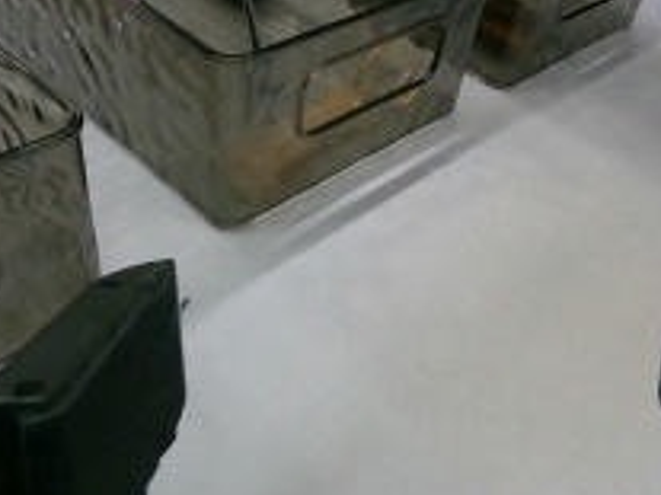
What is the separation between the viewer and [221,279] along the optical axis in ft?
0.847

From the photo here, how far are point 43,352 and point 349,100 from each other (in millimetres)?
220

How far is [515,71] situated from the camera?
36.6 centimetres

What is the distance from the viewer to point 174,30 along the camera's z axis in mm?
232

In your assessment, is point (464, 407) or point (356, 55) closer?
point (464, 407)

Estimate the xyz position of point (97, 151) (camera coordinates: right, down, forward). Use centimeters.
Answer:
(-9.9, -4.1, 30.1)

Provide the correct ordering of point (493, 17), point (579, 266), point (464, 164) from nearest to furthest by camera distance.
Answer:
point (579, 266)
point (464, 164)
point (493, 17)

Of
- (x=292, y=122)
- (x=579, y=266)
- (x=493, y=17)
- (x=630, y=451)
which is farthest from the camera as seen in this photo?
(x=493, y=17)

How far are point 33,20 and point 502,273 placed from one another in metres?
0.231

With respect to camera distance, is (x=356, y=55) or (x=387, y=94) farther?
(x=387, y=94)

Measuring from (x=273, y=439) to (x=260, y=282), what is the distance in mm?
64

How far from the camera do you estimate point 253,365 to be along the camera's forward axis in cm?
23.2

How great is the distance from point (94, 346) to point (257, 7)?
36.2 cm

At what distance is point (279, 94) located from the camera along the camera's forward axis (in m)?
0.244

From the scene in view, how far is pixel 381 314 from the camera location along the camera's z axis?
25.3 centimetres

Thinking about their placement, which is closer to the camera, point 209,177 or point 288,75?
point 288,75

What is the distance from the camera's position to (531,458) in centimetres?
21.6

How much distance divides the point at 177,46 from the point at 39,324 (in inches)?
3.92

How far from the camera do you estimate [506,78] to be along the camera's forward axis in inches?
14.48

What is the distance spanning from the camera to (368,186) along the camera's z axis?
30.4cm

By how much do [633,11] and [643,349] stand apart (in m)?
0.274

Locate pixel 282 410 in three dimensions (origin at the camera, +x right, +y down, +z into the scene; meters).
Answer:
(-0.015, 0.052, 0.221)

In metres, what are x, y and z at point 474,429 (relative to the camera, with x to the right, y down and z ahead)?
(0.047, 0.059, 0.222)
